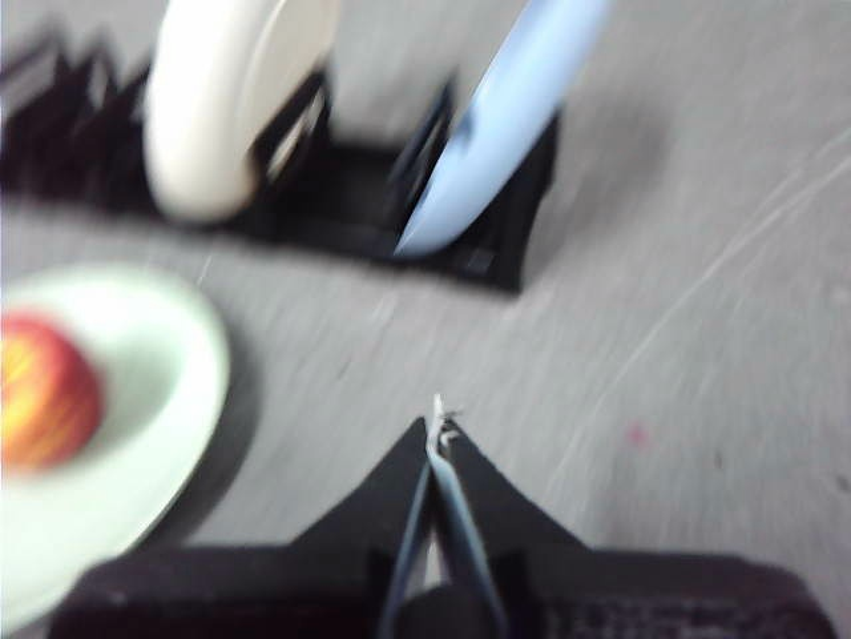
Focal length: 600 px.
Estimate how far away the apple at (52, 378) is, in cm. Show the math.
True size ≈ 6.6 cm
Edge pixels: (52, 324), (52, 465)
Size in the image = 465 − 324 = 141 px
Distance = focal length × true size / size in the image = 600 × 6.6 / 141 = 28.1 cm
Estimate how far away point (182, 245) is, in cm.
41.6
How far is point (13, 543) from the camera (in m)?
0.277
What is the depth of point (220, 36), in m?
0.275
